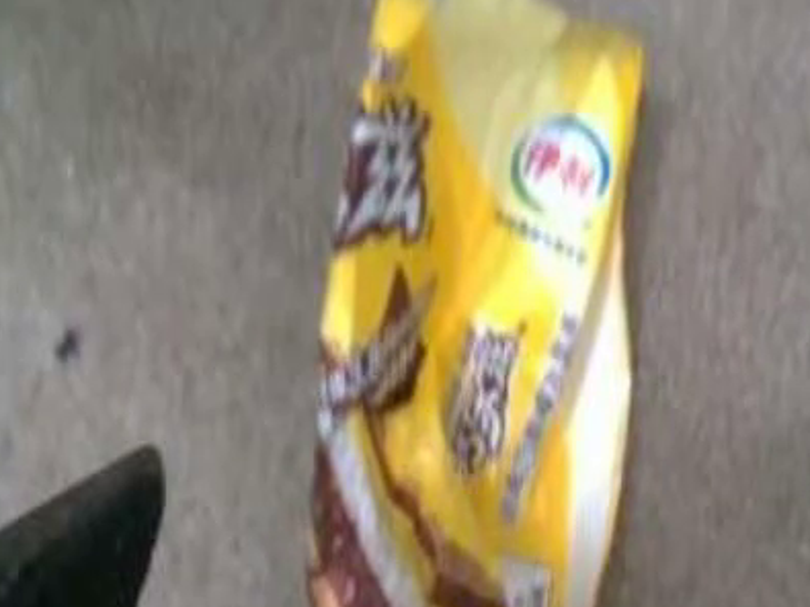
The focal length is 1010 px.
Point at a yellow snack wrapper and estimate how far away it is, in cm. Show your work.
Location: (458, 499)
Opposite edges: (310, 525), (611, 542)
Span in pixels = √((611 − 310)² + (542 − 525)²) = 301 px
Physical span ≈ 6.7 cm
Distance from the camera = focal length × physical span ÷ span in pixels = 1010 × 6.7 ÷ 301 = 22.5 cm
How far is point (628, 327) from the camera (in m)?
0.231
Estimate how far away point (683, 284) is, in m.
0.243
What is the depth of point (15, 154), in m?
0.239
